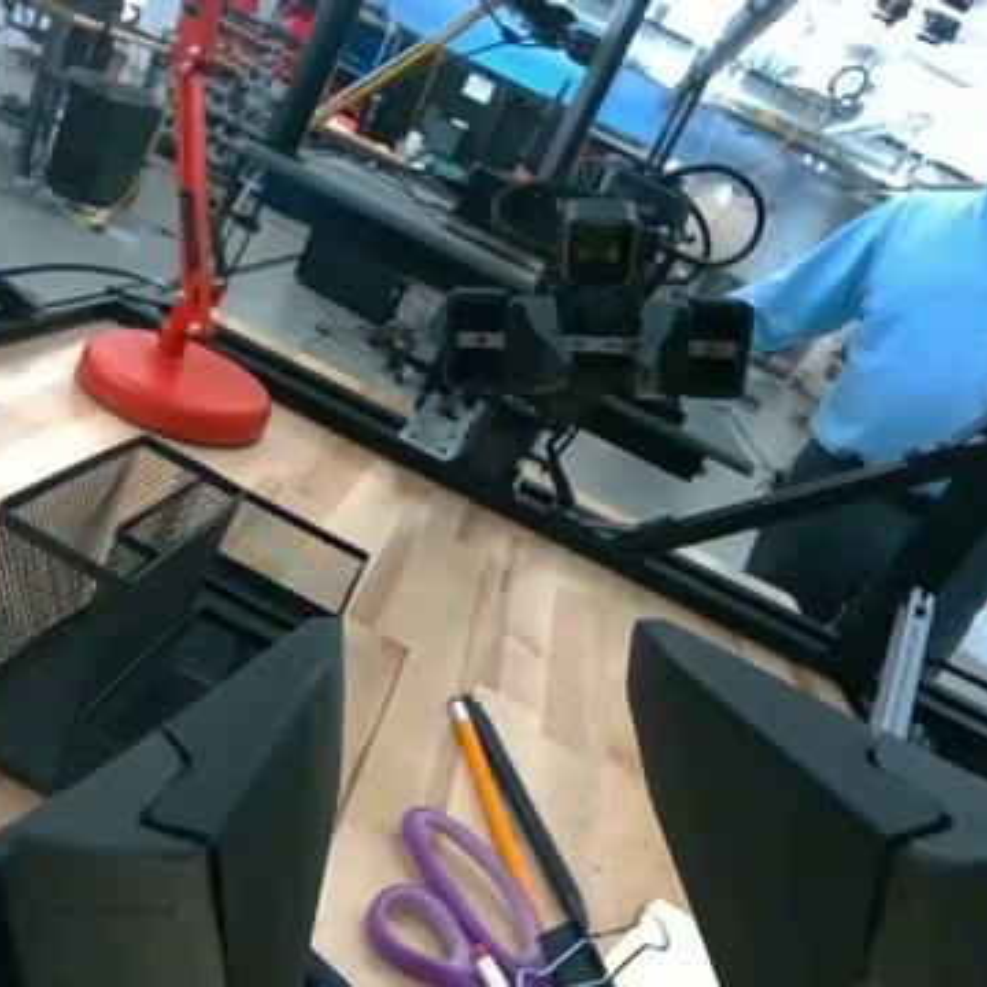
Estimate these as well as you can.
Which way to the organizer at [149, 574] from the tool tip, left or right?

left

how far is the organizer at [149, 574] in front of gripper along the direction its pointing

22.4 centimeters

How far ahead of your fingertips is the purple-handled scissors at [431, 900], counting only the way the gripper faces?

17.8 centimeters

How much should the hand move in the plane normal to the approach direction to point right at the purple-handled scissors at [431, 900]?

0.3 centimeters left, then 21.1 centimeters down

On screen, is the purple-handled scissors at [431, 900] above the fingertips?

no

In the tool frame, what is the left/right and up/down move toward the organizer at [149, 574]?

11.5 centimeters left, then 9.1 centimeters down

